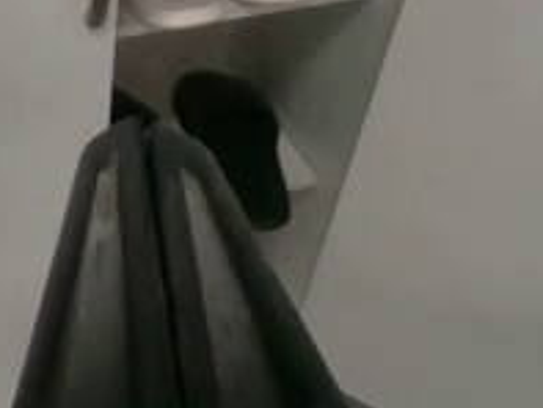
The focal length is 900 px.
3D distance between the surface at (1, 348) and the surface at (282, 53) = 35.7 centimetres
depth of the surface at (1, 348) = 64.9 centimetres
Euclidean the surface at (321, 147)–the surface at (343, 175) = 4.0 centimetres
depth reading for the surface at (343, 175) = 76.3 centimetres
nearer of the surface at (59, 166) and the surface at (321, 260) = the surface at (59, 166)
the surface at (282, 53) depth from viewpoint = 81.2 centimetres
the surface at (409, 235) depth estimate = 73.8 centimetres
